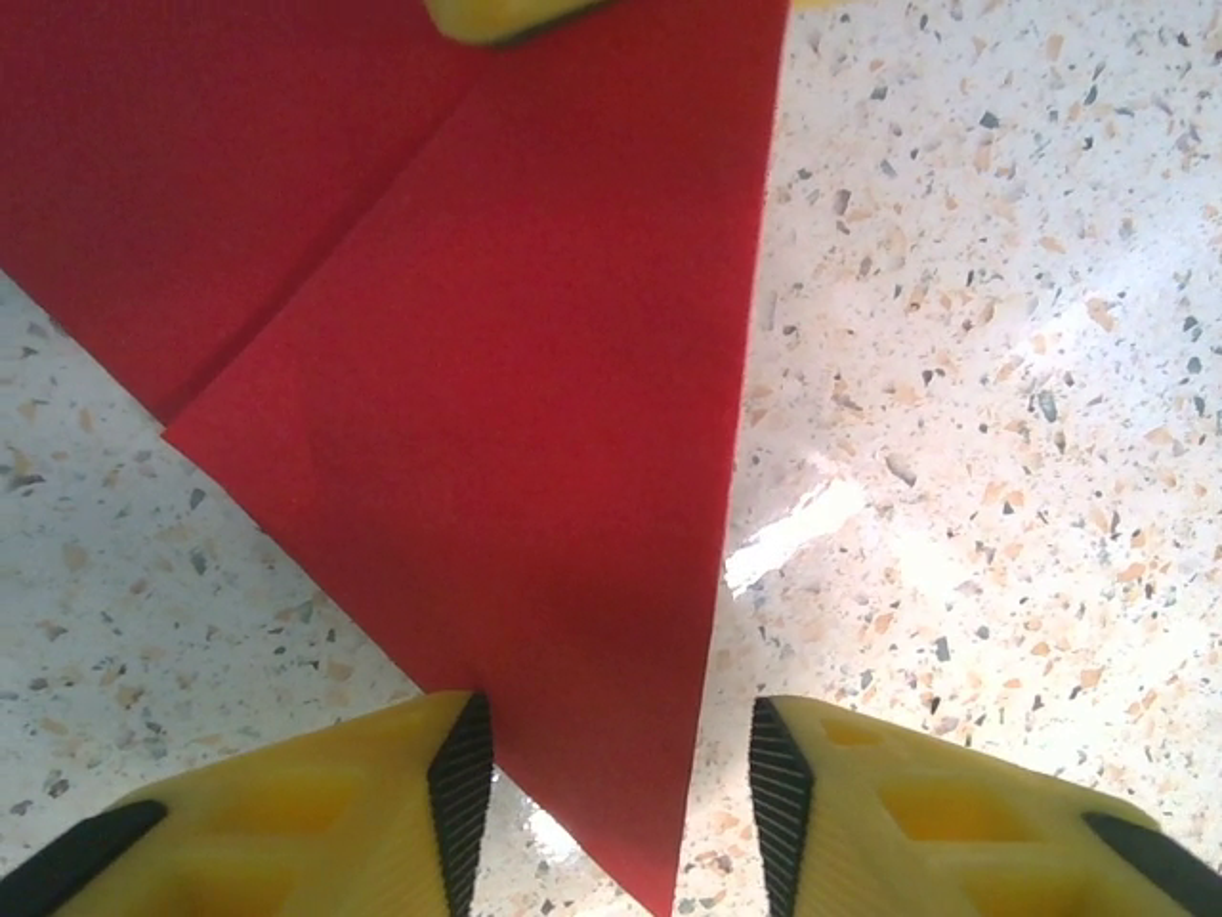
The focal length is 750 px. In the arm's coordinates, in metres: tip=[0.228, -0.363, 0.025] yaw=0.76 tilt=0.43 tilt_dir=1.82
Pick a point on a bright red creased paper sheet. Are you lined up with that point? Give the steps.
Bright red creased paper sheet: pixel (422, 285)
Going straight down, the gripper lands at: (604, 695)
Error right in the image ≈ -0.023 m
Error up in the image ≈ 0.055 m
Image right, in the arm's axes = (cos(yaw), sin(yaw)) = (cos(0.76), sin(0.76)) = (0.725, 0.689)
Image up, in the arm's axes = (-sin(yaw), cos(yaw)) = (-0.689, 0.725)
Move = error right * image right + error up * image up = -0.023 * (0.725, 0.689) + 0.055 * (-0.689, 0.725) = (-0.055, 0.024) m
New position = tip + move = (0.228, -0.363) + (-0.055, 0.024) = (0.173, -0.339) m
Length of the move = sqrt((-0.055)^2 + 0.024^2) = 0.060 m
Lined up (within 0.02 m)? 0.060 >= 0.02, so no
